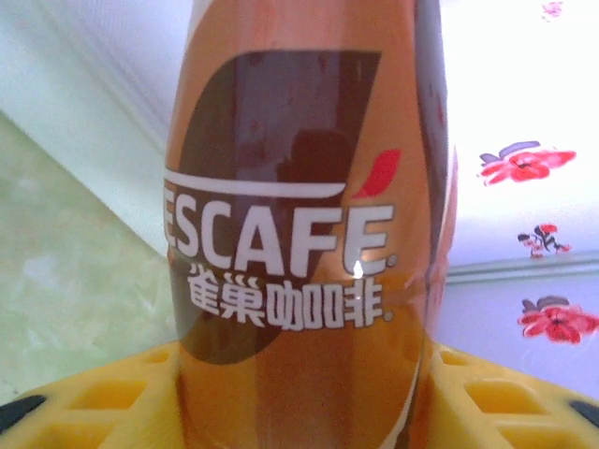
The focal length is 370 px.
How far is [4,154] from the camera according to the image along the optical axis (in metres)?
0.192

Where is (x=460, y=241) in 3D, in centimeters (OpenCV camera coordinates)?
(30.3, 3.3, 68.8)

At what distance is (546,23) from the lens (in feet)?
1.173

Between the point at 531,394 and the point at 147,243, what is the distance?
239mm

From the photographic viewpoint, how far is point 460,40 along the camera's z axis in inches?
15.10

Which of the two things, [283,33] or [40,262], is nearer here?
[283,33]

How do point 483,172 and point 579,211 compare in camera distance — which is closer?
point 483,172

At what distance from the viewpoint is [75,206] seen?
0.713ft

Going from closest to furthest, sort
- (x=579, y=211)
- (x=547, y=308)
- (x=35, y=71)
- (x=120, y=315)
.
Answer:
(x=35, y=71), (x=120, y=315), (x=579, y=211), (x=547, y=308)

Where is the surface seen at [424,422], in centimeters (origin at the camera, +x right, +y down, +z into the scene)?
(2.3, 3.7, 6.7)

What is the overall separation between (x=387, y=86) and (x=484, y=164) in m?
0.539

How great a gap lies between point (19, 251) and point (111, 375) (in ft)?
0.551

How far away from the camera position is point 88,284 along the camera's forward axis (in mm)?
216

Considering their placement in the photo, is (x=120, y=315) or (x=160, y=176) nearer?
(x=160, y=176)

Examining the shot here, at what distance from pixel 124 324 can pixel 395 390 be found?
0.702ft

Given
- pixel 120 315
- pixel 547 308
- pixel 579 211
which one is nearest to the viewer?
pixel 120 315

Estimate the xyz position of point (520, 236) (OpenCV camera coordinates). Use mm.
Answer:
(391, 21, 644)

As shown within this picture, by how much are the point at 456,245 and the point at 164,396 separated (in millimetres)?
715

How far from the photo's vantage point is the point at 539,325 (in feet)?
2.143

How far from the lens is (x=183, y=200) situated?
0.057 metres

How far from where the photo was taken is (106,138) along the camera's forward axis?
7.28 inches

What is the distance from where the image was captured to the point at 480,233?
0.656m

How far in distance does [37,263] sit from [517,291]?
76.3 cm
